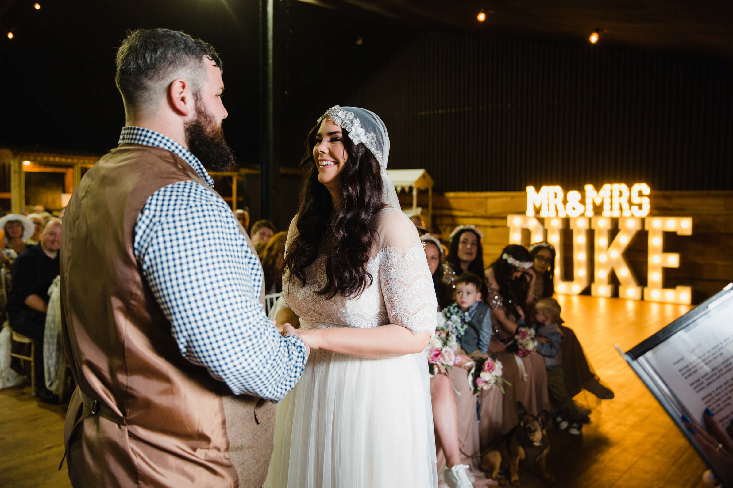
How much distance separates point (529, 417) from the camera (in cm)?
292

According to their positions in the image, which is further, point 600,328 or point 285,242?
point 600,328

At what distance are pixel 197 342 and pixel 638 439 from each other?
3440 mm

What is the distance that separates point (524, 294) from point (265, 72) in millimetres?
3201

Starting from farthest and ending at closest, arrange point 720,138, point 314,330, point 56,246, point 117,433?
point 720,138
point 56,246
point 314,330
point 117,433

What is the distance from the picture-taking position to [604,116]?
31.7ft

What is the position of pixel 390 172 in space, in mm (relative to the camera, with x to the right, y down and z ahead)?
(518, -1543, 11356)

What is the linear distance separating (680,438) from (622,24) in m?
4.53

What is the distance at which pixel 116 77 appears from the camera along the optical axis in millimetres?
1136

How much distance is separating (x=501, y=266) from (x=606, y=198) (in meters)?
6.34

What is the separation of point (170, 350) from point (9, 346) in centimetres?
443

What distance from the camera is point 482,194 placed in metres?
11.1

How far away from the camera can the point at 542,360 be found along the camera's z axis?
351 cm

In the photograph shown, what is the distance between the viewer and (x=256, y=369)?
3.38ft

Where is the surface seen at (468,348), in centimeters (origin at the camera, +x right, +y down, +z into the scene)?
(62, 64, 320)

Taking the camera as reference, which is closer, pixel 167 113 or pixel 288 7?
pixel 167 113

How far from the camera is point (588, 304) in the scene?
8.46 metres

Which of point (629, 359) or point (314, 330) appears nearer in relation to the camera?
point (629, 359)

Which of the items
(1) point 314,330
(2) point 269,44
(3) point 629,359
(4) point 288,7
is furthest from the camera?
(4) point 288,7

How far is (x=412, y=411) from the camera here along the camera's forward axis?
1.73 m

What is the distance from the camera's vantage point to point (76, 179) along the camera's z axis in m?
9.73

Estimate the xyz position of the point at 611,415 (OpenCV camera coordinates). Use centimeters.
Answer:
(181, 127, 388)

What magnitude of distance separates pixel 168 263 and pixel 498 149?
10.8 metres
